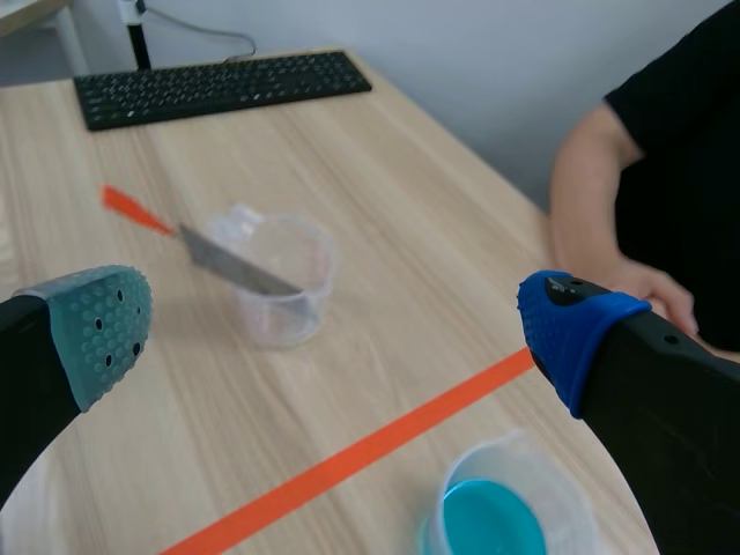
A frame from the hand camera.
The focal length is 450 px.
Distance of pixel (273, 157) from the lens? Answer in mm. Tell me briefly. Along the camera's viewing axis, pixel (273, 157) is 588 mm out.
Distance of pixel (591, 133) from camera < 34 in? Yep
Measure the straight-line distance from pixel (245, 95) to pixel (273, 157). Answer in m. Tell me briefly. Between pixel (245, 95) and pixel (273, 157), the distance is 0.14 m.
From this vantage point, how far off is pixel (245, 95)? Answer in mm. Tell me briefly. Pixel (245, 95) is at a depth of 653 mm.
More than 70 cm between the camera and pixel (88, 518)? Nope
